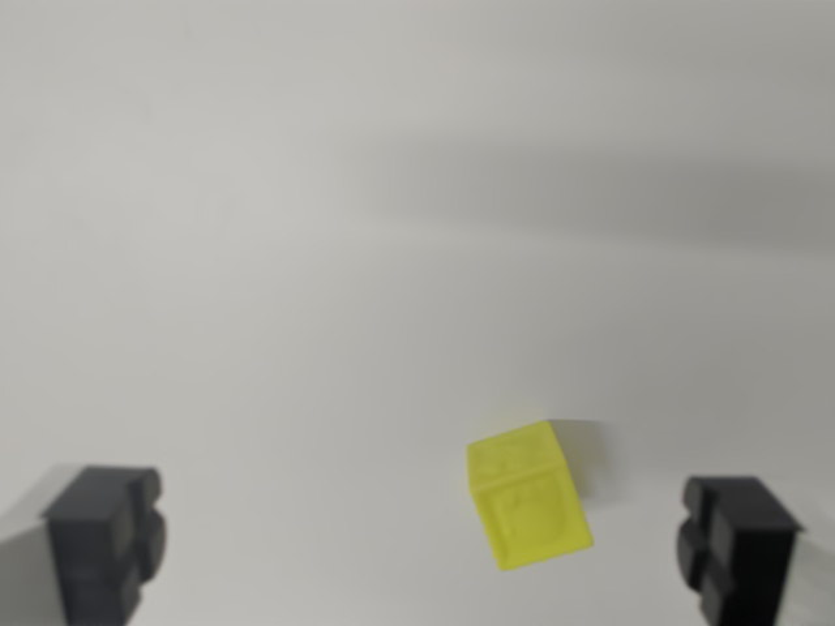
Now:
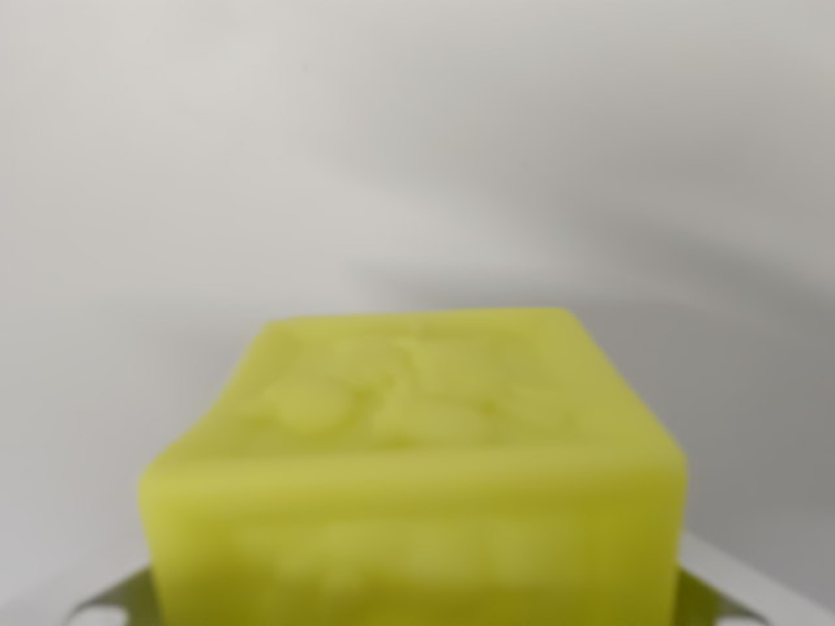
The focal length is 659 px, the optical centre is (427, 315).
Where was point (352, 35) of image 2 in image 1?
[459, 365]
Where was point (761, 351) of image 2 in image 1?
[656, 428]
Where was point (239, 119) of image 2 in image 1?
[426, 404]
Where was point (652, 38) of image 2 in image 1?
[568, 333]
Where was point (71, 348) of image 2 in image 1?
[383, 505]
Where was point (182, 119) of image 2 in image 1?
[405, 411]
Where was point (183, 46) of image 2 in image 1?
[400, 387]
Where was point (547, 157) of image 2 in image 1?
[543, 383]
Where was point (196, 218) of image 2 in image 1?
[418, 443]
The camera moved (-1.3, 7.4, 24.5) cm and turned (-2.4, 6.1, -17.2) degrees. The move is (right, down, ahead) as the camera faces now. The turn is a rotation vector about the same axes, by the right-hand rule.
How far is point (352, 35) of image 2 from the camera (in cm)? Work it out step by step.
Same point in image 1: (459, 365)
Lens distortion: small
With the camera's turn undone = (459, 365) rotated by (2.4, -6.1, 17.2) degrees = (378, 335)
Parallax in y = 335 - 35 = 300 px
Pixels from centre = 335 - 315 = 20 px
Depth = (focal length * move down - pixels from centre * move ahead) / parallax = (659 * 7.4 - 20 * 24.5) / 300 = (4876.6 - 490) / 300 = 4386.6 / 300 = 14.6 cm
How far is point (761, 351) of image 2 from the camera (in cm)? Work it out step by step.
Same point in image 1: (656, 428)
Lens distortion: small
With the camera's turn undone = (656, 428) rotated by (2.4, -6.1, 17.2) degrees = (542, 448)
Parallax in x = 542 - 761 = -219 px
Pixels from centre = 542 - 427 = 115 px
Depth = (focal length * move right - pixels from centre * move ahead) / parallax = (659 * (-1.3) - 115 * 24.5) / (-219) = (-856.7 - 2817.5) / (-219) = -3674.2 / (-219) = 16.8 cm
